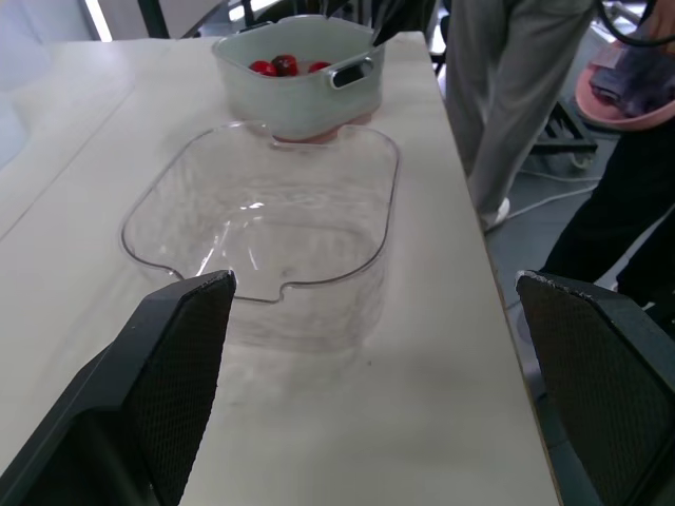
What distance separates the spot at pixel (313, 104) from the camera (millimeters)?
I'd estimate 389 millimeters.

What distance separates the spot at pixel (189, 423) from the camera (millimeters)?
I'd estimate 72 millimeters.

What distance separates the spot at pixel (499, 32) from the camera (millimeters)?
I'd estimate 997 millimeters.

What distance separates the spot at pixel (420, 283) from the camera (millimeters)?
I'd estimate 284 millimeters.

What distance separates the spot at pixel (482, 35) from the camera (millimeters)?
I'd estimate 1018 millimeters.

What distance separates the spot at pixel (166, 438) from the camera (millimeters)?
I'd estimate 64 millimeters.

